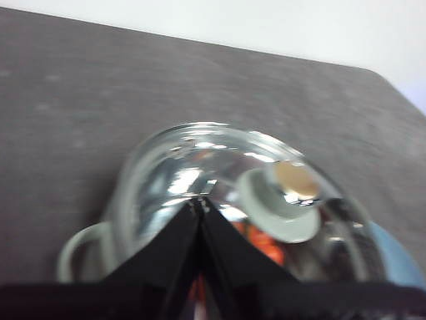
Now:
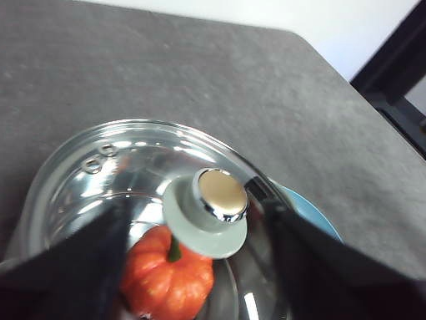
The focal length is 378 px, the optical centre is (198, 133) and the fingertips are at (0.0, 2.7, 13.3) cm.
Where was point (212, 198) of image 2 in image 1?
[285, 183]
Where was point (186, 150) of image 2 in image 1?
[258, 157]
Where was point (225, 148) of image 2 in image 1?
[297, 155]
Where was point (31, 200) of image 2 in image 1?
[126, 175]
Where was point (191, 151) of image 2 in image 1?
[263, 158]
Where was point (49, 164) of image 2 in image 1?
[141, 149]
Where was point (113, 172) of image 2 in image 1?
[192, 171]
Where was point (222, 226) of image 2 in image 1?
[293, 211]
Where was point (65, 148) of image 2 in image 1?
[155, 139]
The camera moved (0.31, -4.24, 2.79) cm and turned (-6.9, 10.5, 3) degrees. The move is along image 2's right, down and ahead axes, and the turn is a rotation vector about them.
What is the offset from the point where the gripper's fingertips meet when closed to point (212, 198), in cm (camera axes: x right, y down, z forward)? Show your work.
Same point in image 1: (285, 183)
Lens distortion: small
Without the rotation = (285, 183) rotated by (6.9, -10.5, -3) degrees = (215, 134)
Shift in y = 134 - 198 = -64 px
Pixels from centre = 134 - 133 = 1 px
Depth = (focal length · move down - pixels from centre · move ahead) / shift = (378 · (-4.24) - 1 · 2.79) / (-64) = (-1602.72 - 2.79) / (-64) = -1605.51 / (-64) = 25.1 cm
Right of the camera = (x - centre x) · depth / focal length = (212 - 198) · 25.1 / 378 = 0.9 cm
Down from the camera = (y - centre y) · depth / focal length = (198 - 133) · 25.1 / 378 = 4.3 cm
Offset = (right, down, depth) - fingertips = (0.9, 4.3, 25.1) - (0.0, 2.7, 13.3) = (0.9, 1.6, 11.8) cm
If I closed now, would that point be between the fingertips? no
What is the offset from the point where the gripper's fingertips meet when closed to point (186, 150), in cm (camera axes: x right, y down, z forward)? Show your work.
Same point in image 1: (258, 157)
Lens distortion: small
Without the rotation = (258, 157) rotated by (6.9, -10.5, -3) degrees = (188, 110)
Shift in y = 110 - 150 = -40 px
Pixels from centre = 110 - 133 = -23 px
Depth = (focal length · move down - pixels from centre · move ahead) / shift = (378 · (-4.24) - (-23) · 2.79) / (-40) = (-1602.72 - (-64.17)) / (-40) = -1538.55 / (-40) = 38.5 cm
Right of the camera = (x - centre x) · depth / focal length = (186 - 198) · 38.5 / 378 = -1.2 cm
Down from the camera = (y - centre y) · depth / focal length = (150 - 133) · 38.5 / 378 = 1.7 cm
Offset = (right, down, depth) - fingertips = (-1.2, 1.7, 38.5) - (0.0, 2.7, 13.3) = (-1.2, -1.0, 25.2) cm
If I closed now, would that point be between the fingertips? no
